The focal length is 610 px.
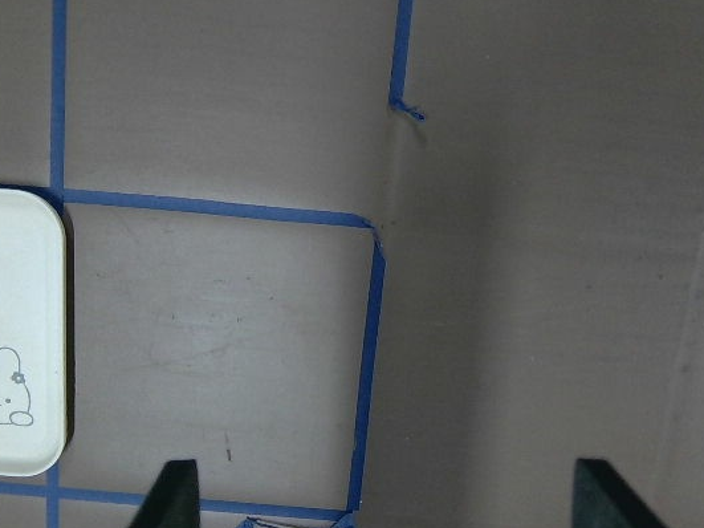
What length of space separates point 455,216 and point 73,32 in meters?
0.301

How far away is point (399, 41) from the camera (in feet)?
1.407

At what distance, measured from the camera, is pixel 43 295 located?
45.8 cm

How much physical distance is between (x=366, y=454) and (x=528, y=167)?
0.252 meters

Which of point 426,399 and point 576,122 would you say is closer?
point 576,122

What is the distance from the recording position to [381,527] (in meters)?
0.501

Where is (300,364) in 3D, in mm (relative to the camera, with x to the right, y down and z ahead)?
(-40, 77, 474)

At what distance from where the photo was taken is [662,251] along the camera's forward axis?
18.14 inches

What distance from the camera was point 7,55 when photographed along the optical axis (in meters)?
0.426

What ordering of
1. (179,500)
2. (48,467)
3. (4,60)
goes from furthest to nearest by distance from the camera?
(48,467) → (4,60) → (179,500)

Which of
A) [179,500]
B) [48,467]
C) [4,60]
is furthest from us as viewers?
[48,467]

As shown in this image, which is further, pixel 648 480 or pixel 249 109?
pixel 648 480

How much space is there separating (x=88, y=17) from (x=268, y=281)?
22.4 centimetres

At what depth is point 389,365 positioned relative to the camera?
1.558 feet

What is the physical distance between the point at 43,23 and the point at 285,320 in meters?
0.272

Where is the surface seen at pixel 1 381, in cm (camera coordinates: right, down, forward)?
(-26.9, 9.0, 47.1)

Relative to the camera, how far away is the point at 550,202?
1.484 ft

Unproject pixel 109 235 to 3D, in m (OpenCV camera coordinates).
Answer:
(-0.179, -0.021, 0.452)

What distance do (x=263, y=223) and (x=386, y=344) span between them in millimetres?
131

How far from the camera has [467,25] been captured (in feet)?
1.403

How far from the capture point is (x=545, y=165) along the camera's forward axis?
44.7cm

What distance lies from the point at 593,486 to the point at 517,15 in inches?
14.61

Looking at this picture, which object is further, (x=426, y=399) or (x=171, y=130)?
(x=426, y=399)
